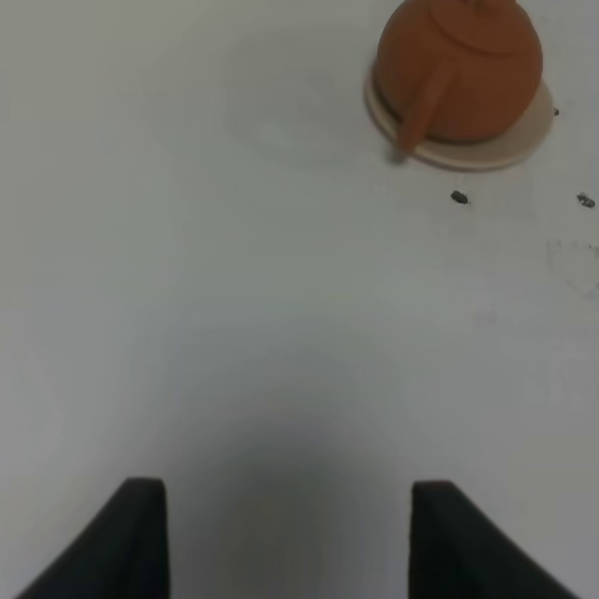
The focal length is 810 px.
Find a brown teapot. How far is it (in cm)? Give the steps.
Pixel: (459, 66)
Edges: (374, 75), (541, 49)
Span in pixels = √((541 - 374)² + (75 - 49)²) = 169 px
True span ≈ 8.8 cm
Distance = focal length × true span / span in pixels = 810 × 8.8 / 169 = 42.2 cm
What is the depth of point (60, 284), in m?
0.390
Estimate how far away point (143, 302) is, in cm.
38.9
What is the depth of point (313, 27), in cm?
50.3
